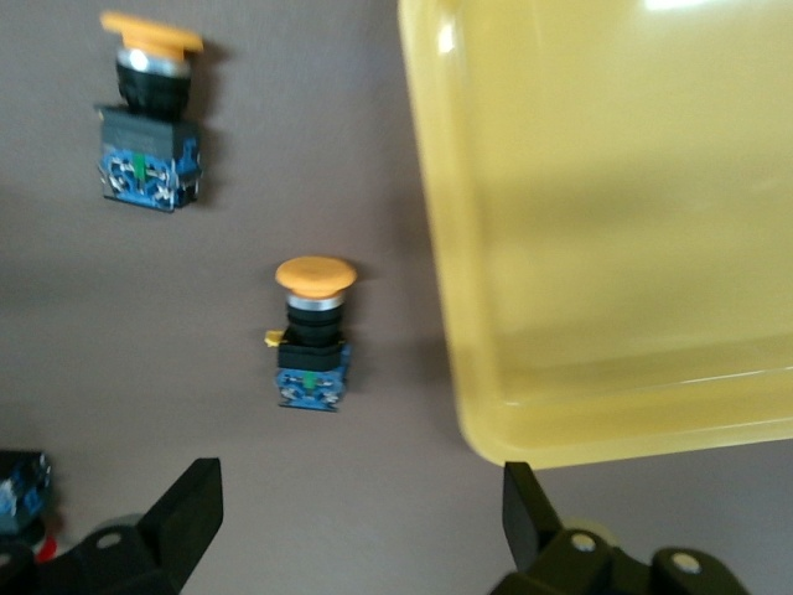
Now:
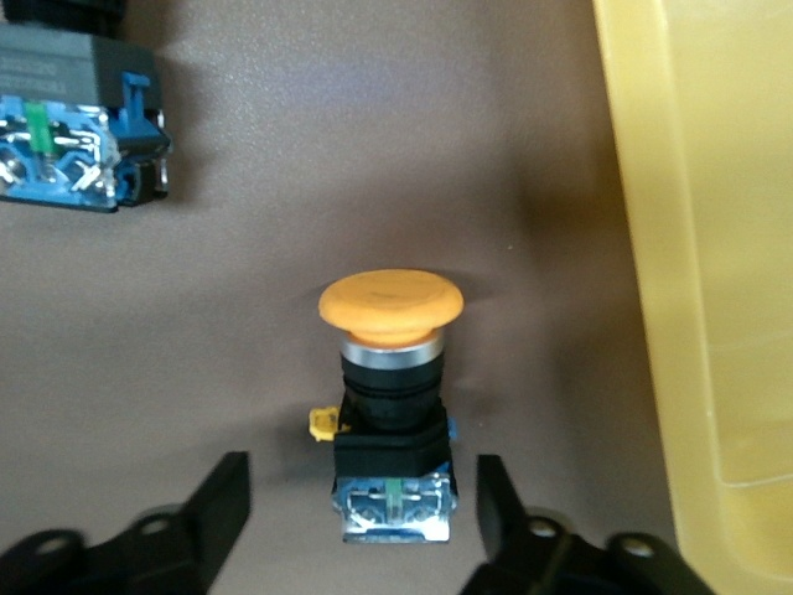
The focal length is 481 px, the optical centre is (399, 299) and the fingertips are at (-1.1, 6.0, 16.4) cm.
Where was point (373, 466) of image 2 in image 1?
[297, 363]
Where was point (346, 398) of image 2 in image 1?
[288, 326]
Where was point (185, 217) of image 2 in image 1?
[206, 214]
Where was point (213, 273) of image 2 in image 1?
[219, 247]
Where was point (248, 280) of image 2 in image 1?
[239, 253]
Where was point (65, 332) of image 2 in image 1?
[126, 271]
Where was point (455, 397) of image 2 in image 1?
[353, 334]
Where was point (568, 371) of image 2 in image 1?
[418, 326]
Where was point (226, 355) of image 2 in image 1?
[222, 294]
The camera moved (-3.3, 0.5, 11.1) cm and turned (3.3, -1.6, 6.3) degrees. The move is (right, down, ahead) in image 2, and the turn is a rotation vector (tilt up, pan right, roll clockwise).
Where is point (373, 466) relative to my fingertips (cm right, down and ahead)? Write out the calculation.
Same point in image 1: (297, 363)
Lens distortion: small
Corrected for the turn = (297, 363) rotated by (-3.3, 1.6, -6.3) degrees = (319, 401)
Parallax in y = 401 − 466 = -65 px
Pixels from centre = 401 − 299 = 102 px
Depth = (focal length × move down − pixels from centre × move ahead) ÷ parallax = (481 × 0.5 − 102 × 11.1) ÷ (-65) = (240.5 − 1132.2) ÷ (-65) = -891.7 ÷ (-65) = 13.7 cm
Right of the camera = (x − centre x) × depth ÷ focal length = (373 − 399) × 13.7 ÷ 481 = -0.7 cm
Down from the camera = (y − centre y) × depth ÷ focal length = (466 − 299) × 13.7 ÷ 481 = 4.8 cm
From the fingertips = (right, down, depth) − fingertips = (-0.7, 4.8, 13.7) − (-1.1, 6.0, 16.4) = (0.4, -1.2, -2.7) cm
Between the fingers? maybe
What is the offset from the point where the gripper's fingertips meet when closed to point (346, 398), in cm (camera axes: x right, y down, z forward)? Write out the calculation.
Same point in image 1: (288, 326)
Lens distortion: small
Corrected for the turn = (288, 326) rotated by (-3.3, 1.6, -6.3) degrees = (307, 365)
Parallax in x = 307 − 346 = -39 px
Pixels from centre = 307 − 399 = -92 px
Depth = (focal length × move right − pixels from centre × move ahead) ÷ parallax = (481 × (-3.3) − (-92) × 11.1) ÷ (-39) = (-1587.3 − (-1021.2)) ÷ (-39) = -566.1 ÷ (-39) = 14.5 cm
Right of the camera = (x − centre x) × depth ÷ focal length = (346 − 399) × 14.5 ÷ 481 = -1.6 cm
Down from the camera = (y − centre y) × depth ÷ focal length = (398 − 299) × 14.5 ÷ 481 = 3.0 cm
From the fingertips = (right, down, depth) − fingertips = (-1.6, 3.0, 14.5) − (-1.1, 6.0, 16.4) = (-0.5, -3.0, -1.9) cm
Between the fingers? no
